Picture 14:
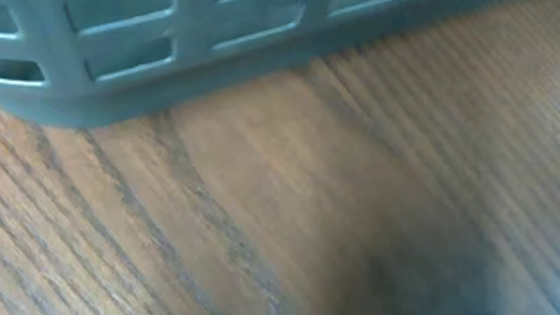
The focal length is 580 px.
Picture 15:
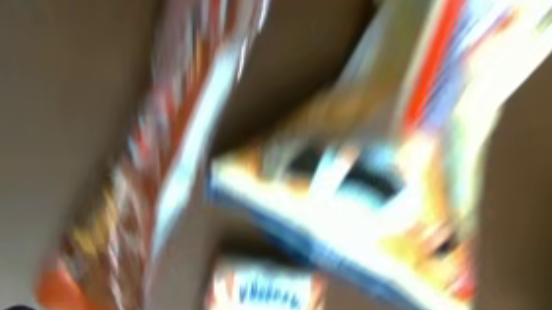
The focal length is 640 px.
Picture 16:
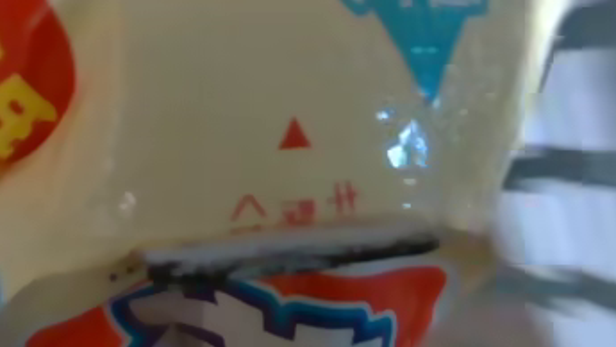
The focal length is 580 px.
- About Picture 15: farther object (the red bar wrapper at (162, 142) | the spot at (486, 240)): spot at (486, 240)
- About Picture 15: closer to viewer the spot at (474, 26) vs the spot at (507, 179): spot at (474, 26)
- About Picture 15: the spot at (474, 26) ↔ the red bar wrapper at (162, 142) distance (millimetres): 139
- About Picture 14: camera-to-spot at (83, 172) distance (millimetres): 198
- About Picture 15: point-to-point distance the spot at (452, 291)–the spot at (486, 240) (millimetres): 61
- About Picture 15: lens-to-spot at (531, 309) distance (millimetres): 346
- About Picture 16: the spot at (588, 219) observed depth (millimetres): 155
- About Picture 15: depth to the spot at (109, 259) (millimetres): 277
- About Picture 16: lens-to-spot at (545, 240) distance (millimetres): 165
